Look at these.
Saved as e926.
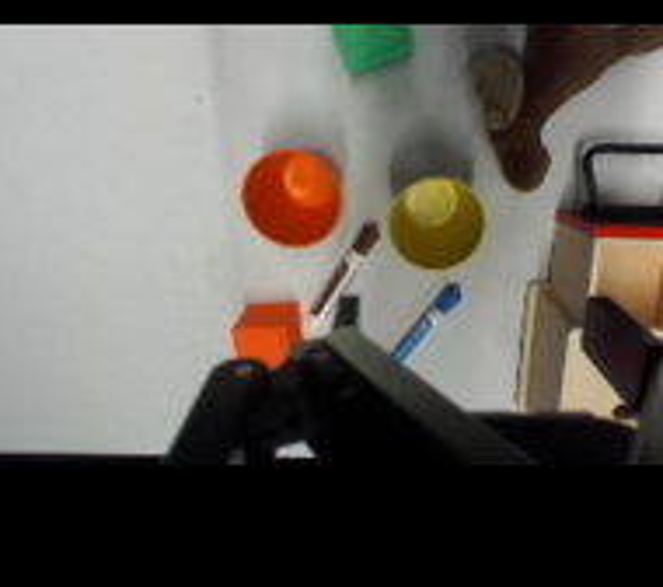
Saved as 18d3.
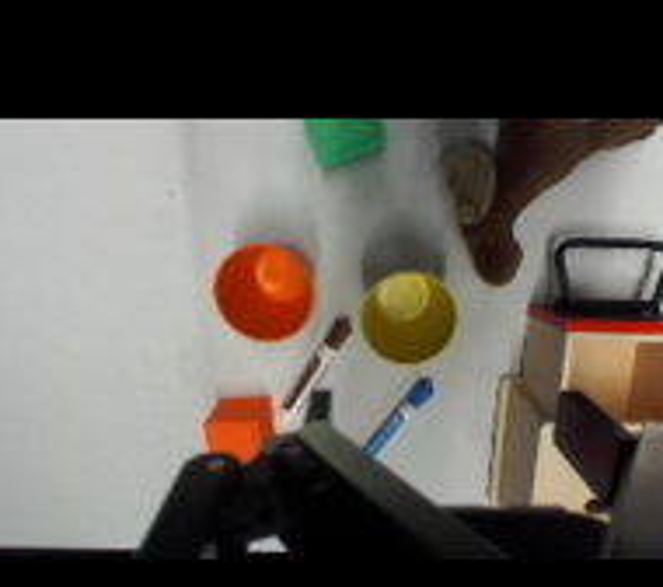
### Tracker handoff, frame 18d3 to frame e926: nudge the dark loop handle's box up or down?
Up

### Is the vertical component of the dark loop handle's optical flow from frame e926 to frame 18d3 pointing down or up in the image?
Down

